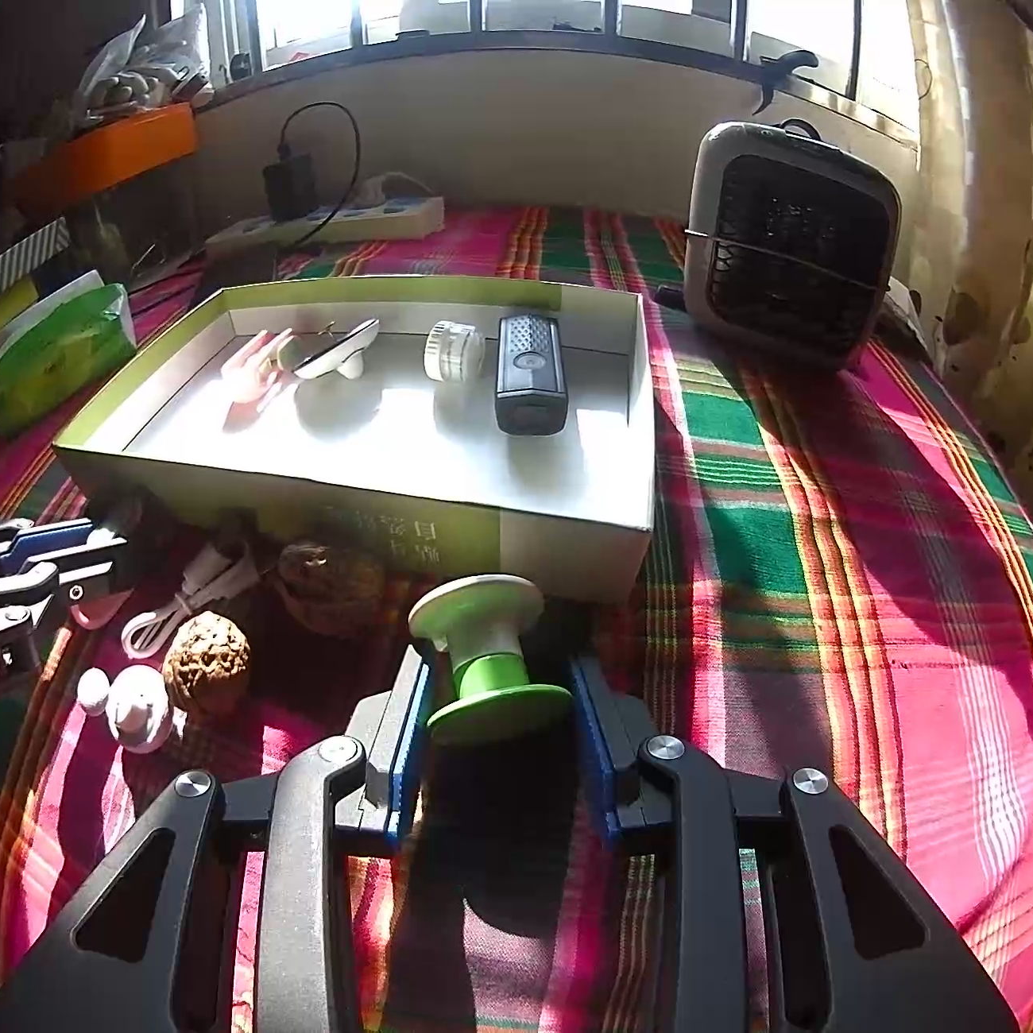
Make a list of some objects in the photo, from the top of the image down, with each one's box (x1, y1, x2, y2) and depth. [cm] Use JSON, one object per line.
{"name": "gray portable heater", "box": [684, 122, 900, 368], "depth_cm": 18.0}
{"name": "white cable", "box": [348, 170, 435, 208], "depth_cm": 37.9}
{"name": "white power strip", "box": [206, 197, 444, 259], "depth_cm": 35.6}
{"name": "green and white box", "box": [56, 276, 654, 602], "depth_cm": 17.9}
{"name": "gray electronic device", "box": [495, 314, 568, 436], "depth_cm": 17.1}
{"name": "white plastic cap", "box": [424, 321, 484, 383], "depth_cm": 19.4}
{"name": "white cable", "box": [121, 544, 260, 660], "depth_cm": 13.7}

